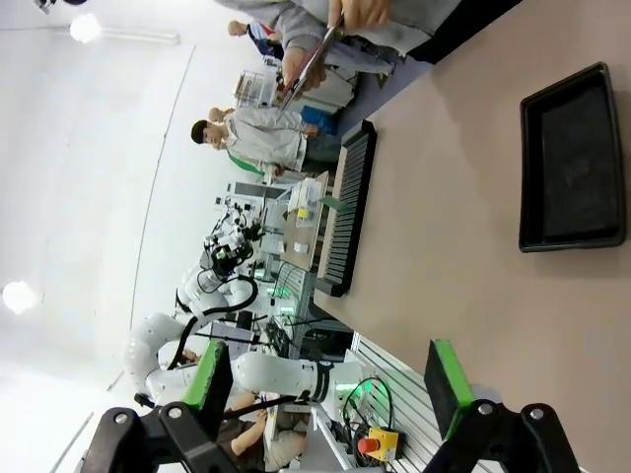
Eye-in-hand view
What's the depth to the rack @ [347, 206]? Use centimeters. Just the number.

98.1

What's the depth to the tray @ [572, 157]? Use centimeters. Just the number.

30.2

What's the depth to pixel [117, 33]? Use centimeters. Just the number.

454.1

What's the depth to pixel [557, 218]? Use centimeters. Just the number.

31.7

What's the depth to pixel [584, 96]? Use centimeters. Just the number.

28.2

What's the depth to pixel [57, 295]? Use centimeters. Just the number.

455.2

